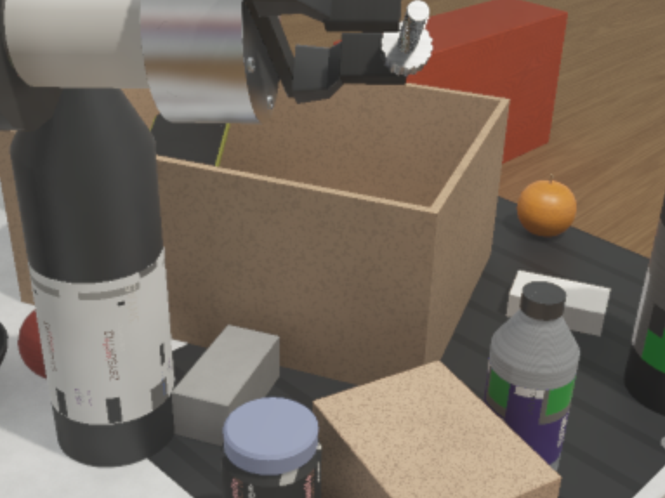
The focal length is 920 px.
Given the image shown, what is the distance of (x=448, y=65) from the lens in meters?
2.494

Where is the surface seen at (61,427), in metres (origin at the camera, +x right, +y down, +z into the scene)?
(-0.193, 0.128, 0.668)

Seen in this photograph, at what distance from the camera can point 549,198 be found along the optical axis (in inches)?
37.59

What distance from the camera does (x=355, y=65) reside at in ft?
1.163

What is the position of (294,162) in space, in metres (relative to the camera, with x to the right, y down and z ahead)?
(-0.040, -0.092, 0.981)

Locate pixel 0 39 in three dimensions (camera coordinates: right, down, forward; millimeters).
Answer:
(-118, -75, 338)

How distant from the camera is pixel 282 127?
96.7 centimetres

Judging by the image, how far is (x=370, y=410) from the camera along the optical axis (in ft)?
1.980

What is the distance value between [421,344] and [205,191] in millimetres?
206

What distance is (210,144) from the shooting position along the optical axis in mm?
890

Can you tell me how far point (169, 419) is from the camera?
686 mm

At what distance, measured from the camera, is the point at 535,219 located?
961 millimetres

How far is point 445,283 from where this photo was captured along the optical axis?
742mm
